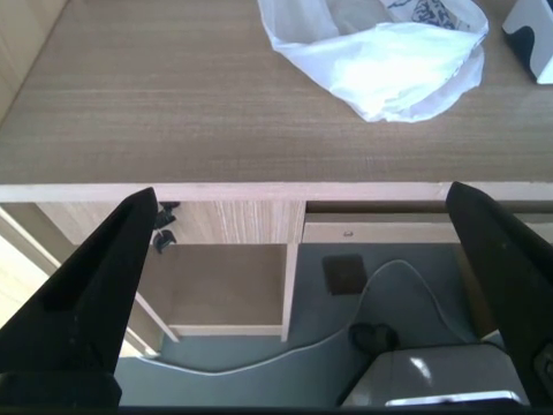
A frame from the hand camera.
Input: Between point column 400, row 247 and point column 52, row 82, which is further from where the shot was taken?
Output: point column 400, row 247
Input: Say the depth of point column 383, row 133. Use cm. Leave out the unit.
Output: 40.0
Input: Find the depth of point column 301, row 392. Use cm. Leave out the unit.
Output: 90.3
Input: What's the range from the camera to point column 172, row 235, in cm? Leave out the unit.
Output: 42.7
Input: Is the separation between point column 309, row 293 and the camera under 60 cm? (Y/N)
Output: N
